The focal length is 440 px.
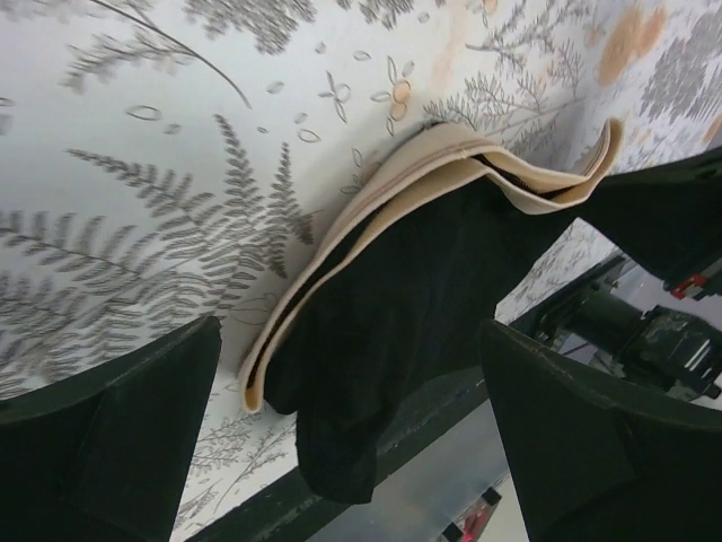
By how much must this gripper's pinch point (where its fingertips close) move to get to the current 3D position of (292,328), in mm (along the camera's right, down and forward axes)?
(-24, 5, 42)

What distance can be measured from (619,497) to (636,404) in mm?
16

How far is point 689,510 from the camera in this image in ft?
0.196

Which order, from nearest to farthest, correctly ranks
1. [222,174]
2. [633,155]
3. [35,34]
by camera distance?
[35,34] → [222,174] → [633,155]

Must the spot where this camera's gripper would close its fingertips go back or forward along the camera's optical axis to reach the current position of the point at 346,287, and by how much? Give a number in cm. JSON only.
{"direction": "forward", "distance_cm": 3.2}

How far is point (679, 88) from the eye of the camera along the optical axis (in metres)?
0.392

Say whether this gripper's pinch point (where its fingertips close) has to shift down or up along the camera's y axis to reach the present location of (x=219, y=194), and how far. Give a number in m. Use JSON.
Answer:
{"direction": "up", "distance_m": 0.046}

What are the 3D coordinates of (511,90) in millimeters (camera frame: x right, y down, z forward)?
(85, -98, 234)

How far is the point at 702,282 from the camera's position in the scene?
0.250 m

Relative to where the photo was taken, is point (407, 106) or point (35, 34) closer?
point (35, 34)

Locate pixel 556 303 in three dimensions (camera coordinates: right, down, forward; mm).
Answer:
(221, 30, 475)

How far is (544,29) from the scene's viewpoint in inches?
8.87

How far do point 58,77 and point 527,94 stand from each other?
224 millimetres

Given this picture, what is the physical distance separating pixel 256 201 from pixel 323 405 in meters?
0.091

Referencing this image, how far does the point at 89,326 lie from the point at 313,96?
0.112 metres

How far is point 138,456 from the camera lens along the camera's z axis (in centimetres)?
9.5

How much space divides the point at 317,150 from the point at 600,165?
163mm

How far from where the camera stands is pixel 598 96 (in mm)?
301

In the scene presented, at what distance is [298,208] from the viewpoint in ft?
0.596

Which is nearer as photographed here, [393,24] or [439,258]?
[393,24]

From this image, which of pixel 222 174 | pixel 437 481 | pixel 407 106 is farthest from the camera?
pixel 437 481

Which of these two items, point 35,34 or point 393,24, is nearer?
point 35,34

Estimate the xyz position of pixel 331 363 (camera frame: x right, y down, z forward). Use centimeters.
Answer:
(-0.9, 3.7, 18.6)

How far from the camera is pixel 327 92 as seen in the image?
16.2 cm

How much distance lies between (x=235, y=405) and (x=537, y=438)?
6.22 inches

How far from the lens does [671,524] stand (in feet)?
0.209

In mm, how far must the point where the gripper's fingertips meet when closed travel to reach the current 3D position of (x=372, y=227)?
46
